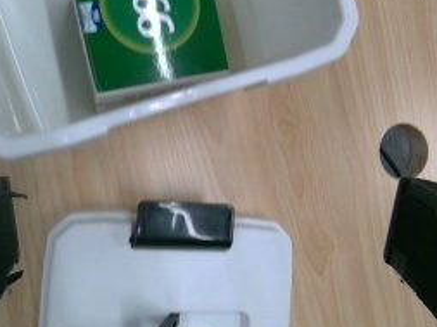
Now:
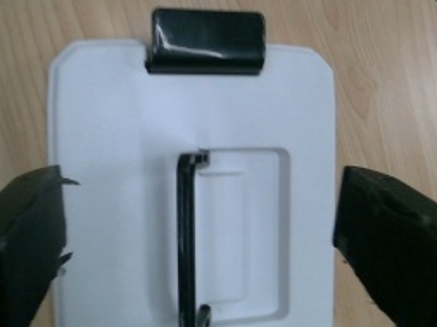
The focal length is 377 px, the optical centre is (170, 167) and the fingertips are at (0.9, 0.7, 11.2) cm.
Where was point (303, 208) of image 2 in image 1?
out of view
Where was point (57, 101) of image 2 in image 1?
[52, 269]
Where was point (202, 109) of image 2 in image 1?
[176, 279]
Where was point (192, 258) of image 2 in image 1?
out of view
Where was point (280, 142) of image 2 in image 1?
[241, 307]
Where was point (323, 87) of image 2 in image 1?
[282, 261]
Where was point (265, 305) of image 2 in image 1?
out of view
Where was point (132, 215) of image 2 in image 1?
out of view
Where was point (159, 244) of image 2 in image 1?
out of view
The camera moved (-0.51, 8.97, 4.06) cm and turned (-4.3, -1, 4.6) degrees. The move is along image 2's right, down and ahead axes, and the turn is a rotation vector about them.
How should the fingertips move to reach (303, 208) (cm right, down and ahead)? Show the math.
Same point in image 1: out of view, so can't triangulate
Depth ≈ 23.5 cm
Right of the camera = (x − centre x) × depth ÷ focal length = (303 − 170) × 23.5 ÷ 377 = 8.3 cm
Down from the camera = (y − centre y) × depth ÷ focal length = (208 − 167) × 23.5 ÷ 377 = 2.6 cm
From the fingertips = (right, down, depth) − fingertips = (8.3, 2.6, 23.5) − (0.9, 0.7, 11.2) = (7.4, 1.9, 12.3) cm
Between the fingers? no
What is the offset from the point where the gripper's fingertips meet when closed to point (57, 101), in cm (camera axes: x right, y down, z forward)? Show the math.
Same point in image 1: (52, 269)
Lens distortion: small
Without the rotation = (52, 269) rotated by (4.3, 1, -4.6) degrees = (68, 247)
Parallax in y = 247 − 101 = 146 px
Pixels from centre = 247 − 167 = 80 px
Depth = (focal length × move down − pixels from centre × move ahead) ÷ parallax = (377 × 8.97 − 80 × 4.06) ÷ 146 = (3381.69 − 324.8) ÷ 146 = 3056.89 ÷ 146 = 20.9 cm
Right of the camera = (x − centre x) × depth ÷ focal length = (57 − 170) × 20.9 ÷ 377 = -6.3 cm
Down from the camera = (y − centre y) × depth ÷ focal length = (101 − 167) × 20.9 ÷ 377 = -3.7 cm
From the fingertips = (right, down, depth) − fingertips = (-6.3, -3.7, 20.9) − (0.9, 0.7, 11.2) = (-7.2, -4.4, 9.7) cm
Between the fingers? no
